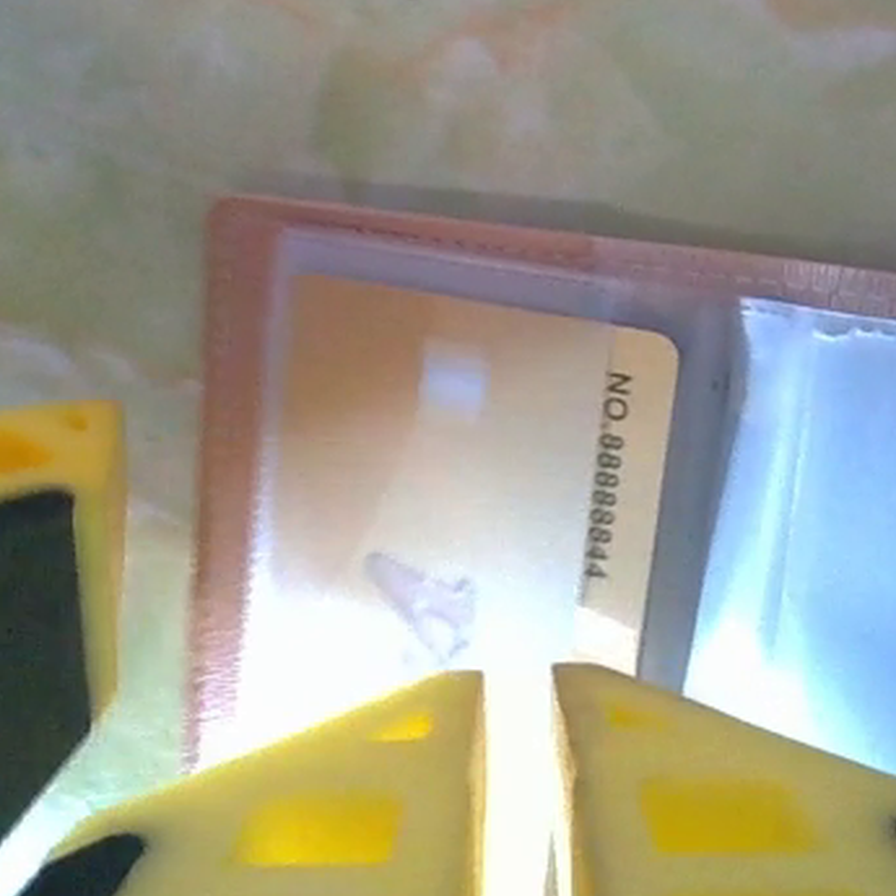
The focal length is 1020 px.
What about the gold card at pixel (440, 448), within 3 cm of the jaw tips? No.
